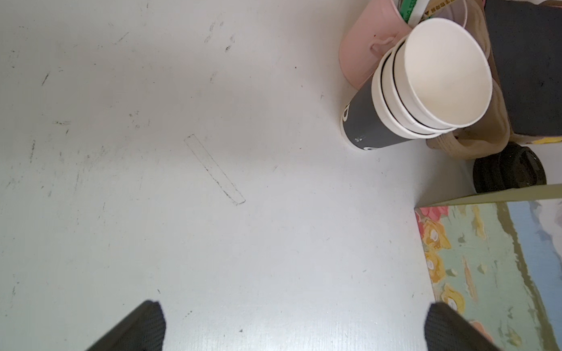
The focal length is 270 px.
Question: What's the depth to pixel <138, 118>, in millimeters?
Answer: 286mm.

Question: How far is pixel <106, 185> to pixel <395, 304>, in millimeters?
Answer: 336mm.

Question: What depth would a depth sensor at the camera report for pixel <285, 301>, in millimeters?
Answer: 293mm.

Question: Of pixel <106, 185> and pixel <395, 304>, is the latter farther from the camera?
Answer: Yes.

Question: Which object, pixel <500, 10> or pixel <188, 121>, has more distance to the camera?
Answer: Pixel <500, 10>.

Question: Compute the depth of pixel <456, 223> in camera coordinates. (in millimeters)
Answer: 281mm.

